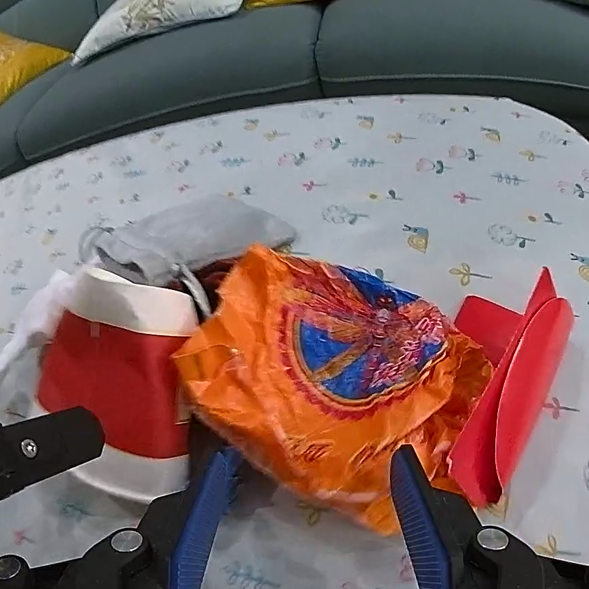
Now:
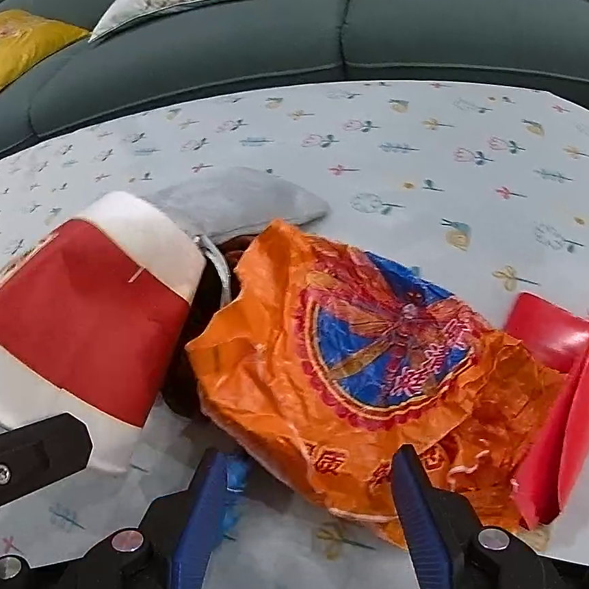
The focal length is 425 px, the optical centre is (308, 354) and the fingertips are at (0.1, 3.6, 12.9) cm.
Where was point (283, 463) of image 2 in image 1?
[265, 452]
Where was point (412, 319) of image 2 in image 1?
[387, 322]
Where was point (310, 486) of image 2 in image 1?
[293, 472]
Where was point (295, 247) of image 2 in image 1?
[272, 268]
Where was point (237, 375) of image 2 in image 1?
[220, 380]
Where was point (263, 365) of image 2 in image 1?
[245, 370]
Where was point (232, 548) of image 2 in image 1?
[226, 522]
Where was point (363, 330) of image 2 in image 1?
[342, 337]
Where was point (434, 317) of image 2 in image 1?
[406, 318]
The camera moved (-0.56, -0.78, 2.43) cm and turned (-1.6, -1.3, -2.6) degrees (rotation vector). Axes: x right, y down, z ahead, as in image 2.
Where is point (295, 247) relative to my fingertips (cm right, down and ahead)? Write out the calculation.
In image 1: (272, 268)
Lens distortion: small
With the camera's turn undone = (272, 268) rotated by (1.6, 1.3, 2.6) degrees = (286, 254)
Disparity in x = 286 - 295 = -9 px, too small to triangulate
Depth: about 14.1 cm
Right of the camera = (x - centre x) * depth / focal length = (295 - 308) * 14.1 / 425 = -0.4 cm
Down from the camera = (y - centre y) * depth / focal length = (247 - 354) * 14.1 / 425 = -3.5 cm
Offset = (right, down, depth) - fingertips = (-0.4, -3.5, 14.1) - (0.1, 3.6, 12.9) = (-0.5, -7.1, 1.2) cm
Between the fingers? no
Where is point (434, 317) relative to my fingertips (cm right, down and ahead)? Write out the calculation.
In image 1: (406, 318)
Lens distortion: too large to triangulate
Depth: about 14.1 cm
Right of the camera = (x - centre x) * depth / focal length = (434 - 308) * 14.1 / 425 = 4.2 cm
Down from the camera = (y - centre y) * depth / focal length = (317 - 354) * 14.1 / 425 = -1.2 cm
Offset = (right, down, depth) - fingertips = (4.2, -1.2, 14.1) - (0.1, 3.6, 12.9) = (4.1, -4.8, 1.2) cm
Between the fingers? no
